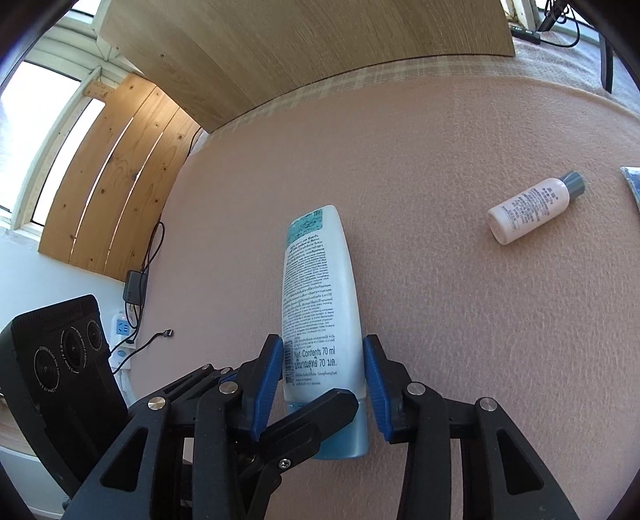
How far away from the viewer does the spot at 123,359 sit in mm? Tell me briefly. I'd say 379 mm.
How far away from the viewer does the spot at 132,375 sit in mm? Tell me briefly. I'd say 378 mm.
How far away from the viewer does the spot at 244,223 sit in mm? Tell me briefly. I'd say 242 mm.
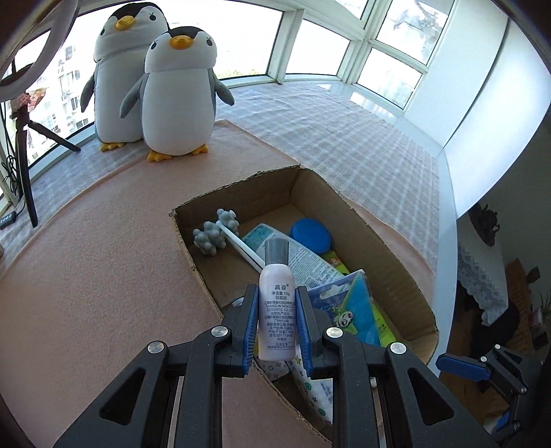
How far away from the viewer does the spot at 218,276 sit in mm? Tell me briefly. I'd say 207 mm.
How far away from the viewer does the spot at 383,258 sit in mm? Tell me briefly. I'd say 211 mm.
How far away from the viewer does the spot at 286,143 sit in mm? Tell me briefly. I'd say 395 mm.
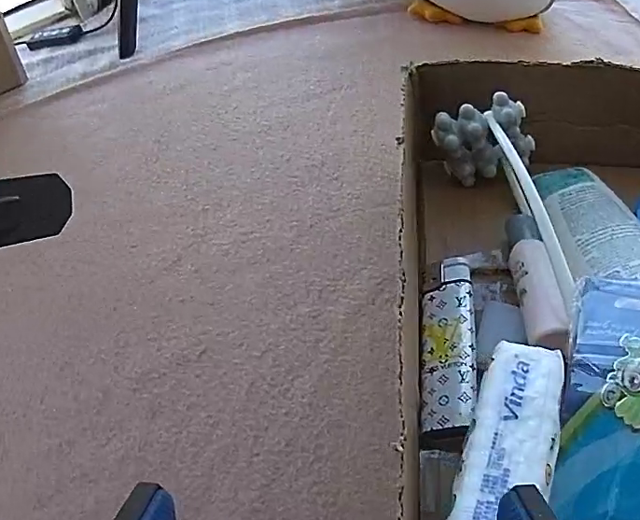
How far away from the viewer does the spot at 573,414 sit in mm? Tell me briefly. I'd say 183 mm.
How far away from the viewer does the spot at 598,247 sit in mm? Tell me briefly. I'd say 223 mm.
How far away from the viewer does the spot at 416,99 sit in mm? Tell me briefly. I'd say 282 mm.
